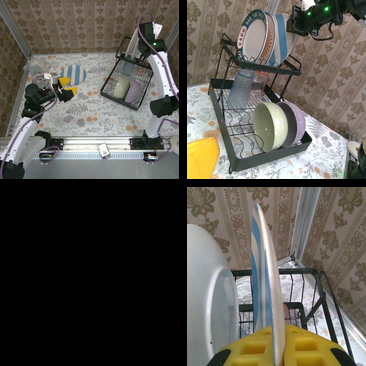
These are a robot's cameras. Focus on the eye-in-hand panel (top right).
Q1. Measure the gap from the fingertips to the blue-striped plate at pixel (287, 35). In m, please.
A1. It's 0.436 m.

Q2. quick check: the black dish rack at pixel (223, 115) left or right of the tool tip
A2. Left, judging by the image.

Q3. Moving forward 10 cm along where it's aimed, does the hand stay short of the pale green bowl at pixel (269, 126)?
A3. Yes

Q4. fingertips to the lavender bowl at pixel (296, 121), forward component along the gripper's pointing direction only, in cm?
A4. 29.2 cm or so.

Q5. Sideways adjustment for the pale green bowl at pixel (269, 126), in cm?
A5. Roughly 6.4 cm to the left for the pale green bowl at pixel (269, 126).

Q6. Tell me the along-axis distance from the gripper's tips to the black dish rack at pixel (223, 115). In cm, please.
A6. 30.0 cm or so.

